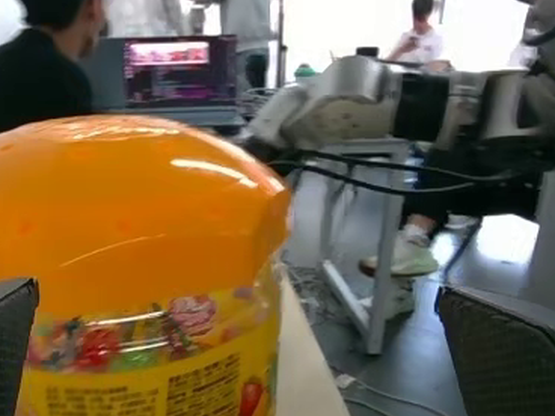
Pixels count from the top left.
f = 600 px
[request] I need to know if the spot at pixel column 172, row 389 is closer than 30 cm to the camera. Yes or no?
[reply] Yes
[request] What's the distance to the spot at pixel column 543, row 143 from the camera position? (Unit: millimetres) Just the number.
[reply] 436
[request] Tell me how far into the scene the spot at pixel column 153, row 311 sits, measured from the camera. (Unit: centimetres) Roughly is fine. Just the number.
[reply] 16
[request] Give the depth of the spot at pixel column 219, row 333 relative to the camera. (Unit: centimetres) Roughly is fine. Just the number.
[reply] 17
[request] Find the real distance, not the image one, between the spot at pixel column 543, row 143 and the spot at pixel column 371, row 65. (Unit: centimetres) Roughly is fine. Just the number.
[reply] 13
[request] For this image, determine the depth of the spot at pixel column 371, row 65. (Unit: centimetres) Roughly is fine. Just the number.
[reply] 45
